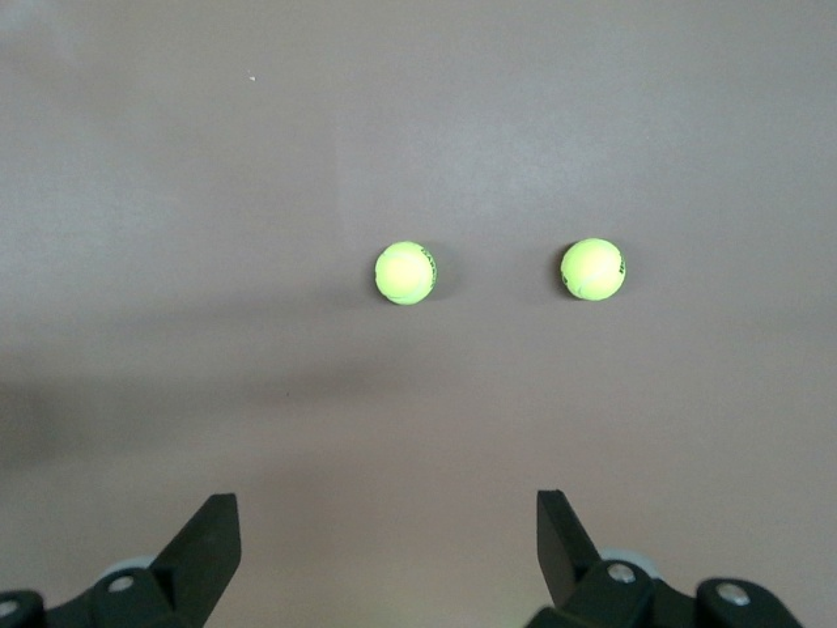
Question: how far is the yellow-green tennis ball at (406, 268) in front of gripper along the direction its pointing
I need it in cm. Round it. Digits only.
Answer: 37

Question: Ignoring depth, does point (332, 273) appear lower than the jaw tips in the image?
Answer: no

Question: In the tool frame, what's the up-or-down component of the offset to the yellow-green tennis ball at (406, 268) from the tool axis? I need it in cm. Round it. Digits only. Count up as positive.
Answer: 7

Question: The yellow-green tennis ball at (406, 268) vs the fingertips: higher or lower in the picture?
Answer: higher

